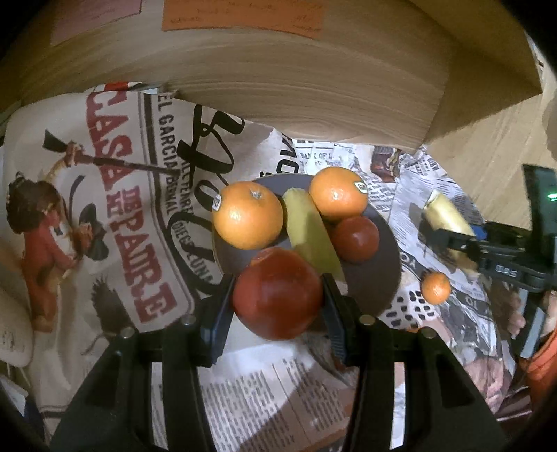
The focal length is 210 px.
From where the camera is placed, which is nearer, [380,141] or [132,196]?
[132,196]

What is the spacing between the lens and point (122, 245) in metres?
0.176

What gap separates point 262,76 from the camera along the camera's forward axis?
0.770 feet

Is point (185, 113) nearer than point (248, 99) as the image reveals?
Yes

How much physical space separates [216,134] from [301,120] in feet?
0.527

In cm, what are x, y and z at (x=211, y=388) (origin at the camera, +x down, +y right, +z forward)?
(11.8, -4.8, 11.4)

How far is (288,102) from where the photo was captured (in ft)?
0.897

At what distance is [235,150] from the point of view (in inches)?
9.34

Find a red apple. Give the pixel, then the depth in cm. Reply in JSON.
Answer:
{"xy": [277, 292], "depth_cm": 9.3}

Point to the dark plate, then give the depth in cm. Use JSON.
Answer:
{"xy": [380, 279], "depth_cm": 18.9}

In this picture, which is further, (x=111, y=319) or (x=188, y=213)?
(x=188, y=213)

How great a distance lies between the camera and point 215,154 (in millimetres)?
215

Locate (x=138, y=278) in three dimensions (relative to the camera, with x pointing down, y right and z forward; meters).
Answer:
(0.049, -0.127, 0.160)

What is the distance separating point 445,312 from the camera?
17.5 cm

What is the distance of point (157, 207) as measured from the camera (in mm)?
195

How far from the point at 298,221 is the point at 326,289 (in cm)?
9.5

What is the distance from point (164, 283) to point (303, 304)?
133 mm

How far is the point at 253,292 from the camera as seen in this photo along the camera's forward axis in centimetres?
9.5

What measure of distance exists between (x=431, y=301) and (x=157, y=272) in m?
0.280

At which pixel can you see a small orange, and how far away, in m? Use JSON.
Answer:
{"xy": [436, 287], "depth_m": 0.174}
